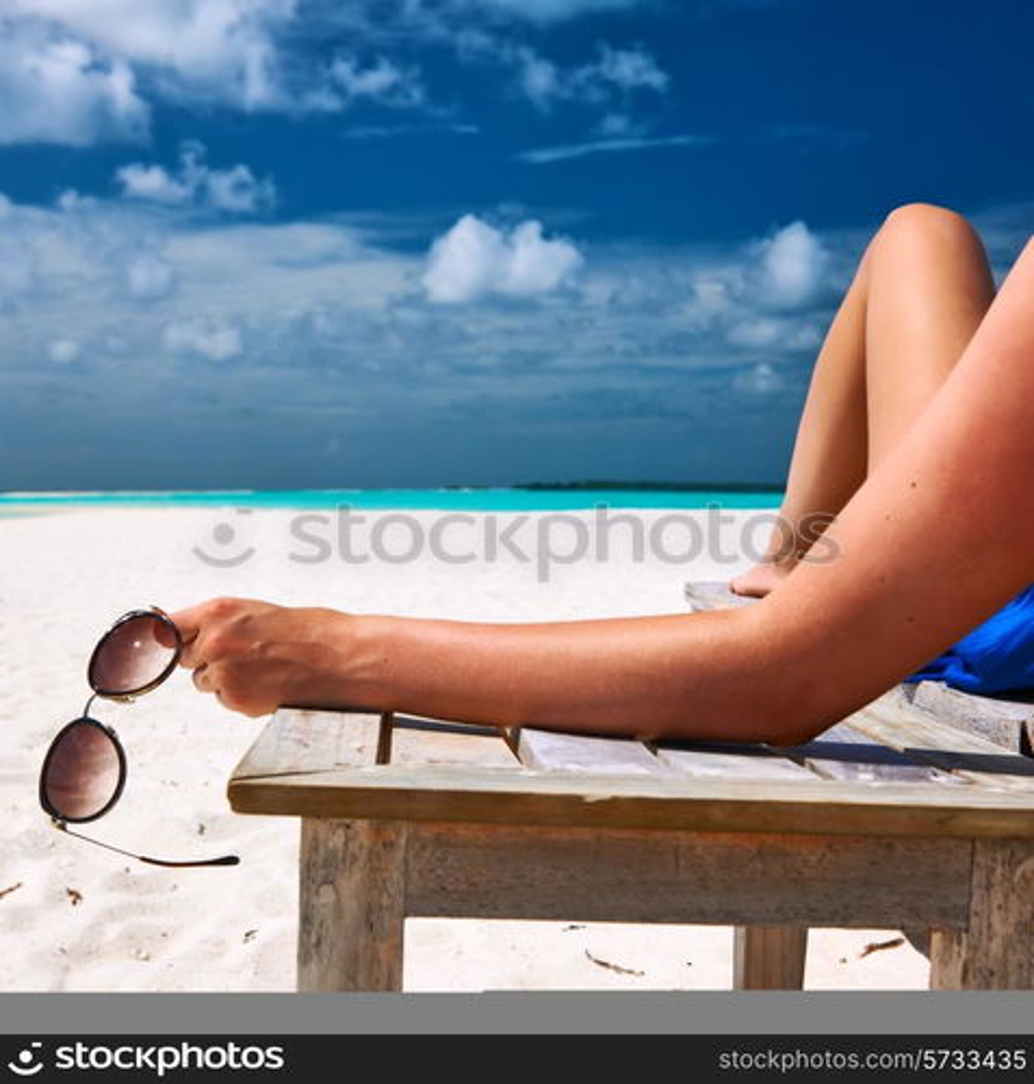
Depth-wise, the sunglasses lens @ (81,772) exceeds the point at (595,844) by 15.7 cm.
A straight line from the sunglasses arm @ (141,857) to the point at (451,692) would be 19.3 cm long.
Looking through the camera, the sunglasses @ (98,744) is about 104.2 cm away.
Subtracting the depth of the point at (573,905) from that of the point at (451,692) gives 13.9 cm.
